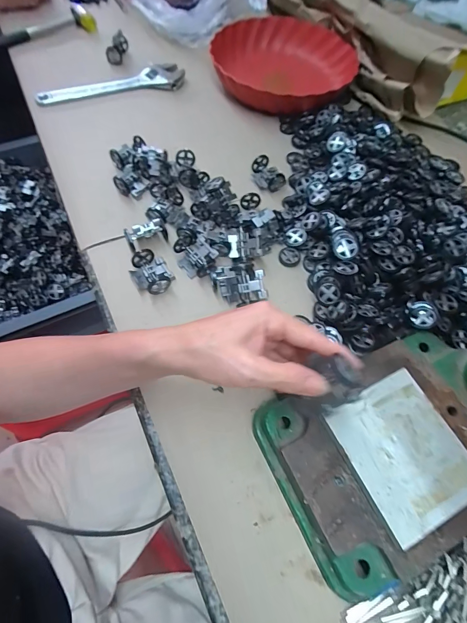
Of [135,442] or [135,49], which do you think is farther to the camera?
[135,49]

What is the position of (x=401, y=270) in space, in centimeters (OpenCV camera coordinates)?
(18.7, -4.6, 36.5)

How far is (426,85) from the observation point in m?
0.488

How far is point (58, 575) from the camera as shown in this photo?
1.068ft

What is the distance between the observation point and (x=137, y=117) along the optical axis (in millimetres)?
557

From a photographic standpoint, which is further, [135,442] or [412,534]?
[135,442]

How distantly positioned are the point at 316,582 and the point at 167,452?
0.530 ft

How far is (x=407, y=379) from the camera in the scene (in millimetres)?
294

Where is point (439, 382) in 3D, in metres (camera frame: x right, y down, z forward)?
(0.194, 0.067, 0.309)

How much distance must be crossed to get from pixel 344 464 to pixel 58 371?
251 mm

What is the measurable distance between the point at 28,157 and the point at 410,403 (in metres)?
0.755

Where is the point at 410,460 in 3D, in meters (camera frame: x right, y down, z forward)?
(0.143, 0.120, 0.264)

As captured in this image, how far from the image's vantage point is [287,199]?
454 mm

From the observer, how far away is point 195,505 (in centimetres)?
28.6

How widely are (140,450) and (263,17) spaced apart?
2.467 ft

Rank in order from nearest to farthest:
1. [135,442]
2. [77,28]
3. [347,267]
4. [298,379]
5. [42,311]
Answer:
[298,379] < [347,267] < [135,442] < [42,311] < [77,28]

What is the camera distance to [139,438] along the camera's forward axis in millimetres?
419

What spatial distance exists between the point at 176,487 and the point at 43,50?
2.486 feet

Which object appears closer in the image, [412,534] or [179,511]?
[412,534]

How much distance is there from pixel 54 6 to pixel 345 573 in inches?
39.01

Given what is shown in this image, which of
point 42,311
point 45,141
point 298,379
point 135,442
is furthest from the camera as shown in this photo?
point 45,141

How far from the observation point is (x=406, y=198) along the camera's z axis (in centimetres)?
41.9

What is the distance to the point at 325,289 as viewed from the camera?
1.204 feet
